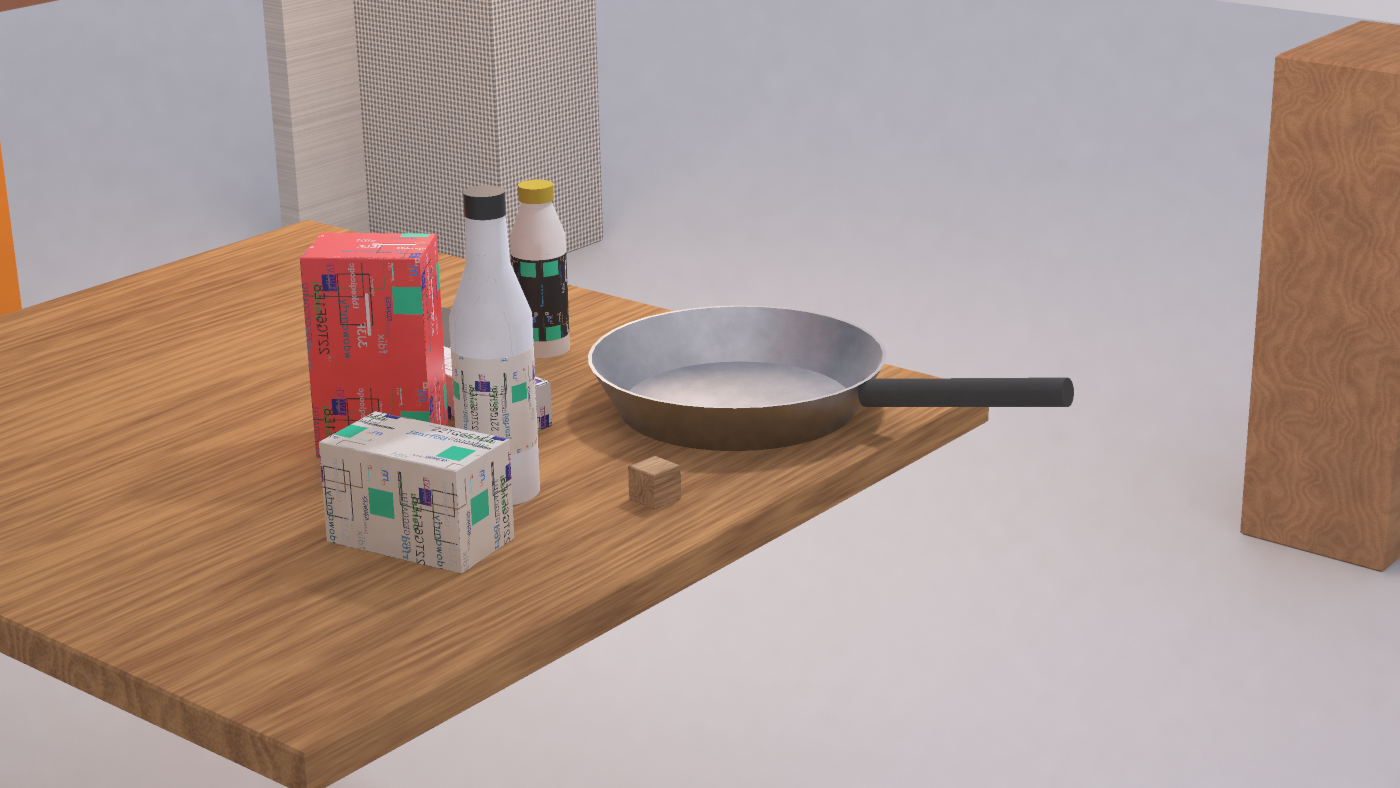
The estimated depth of the spot at column 794, row 424 from the camera is 1.76 meters.
From where the picture was taken, the spot at column 1390, row 608 is about 2.85 meters away.
The Euclidean distance from the bottle located at column 494, row 342 to the block located at column 654, row 482 measures 0.15 meters.
Seen from the camera, the block located at column 654, row 482 lies at a depth of 1.67 meters.
The pan located at column 771, row 373 has a depth from the camera of 1.92 meters.
The estimated depth of the spot at column 171, row 103 from the camera is 5.42 meters.
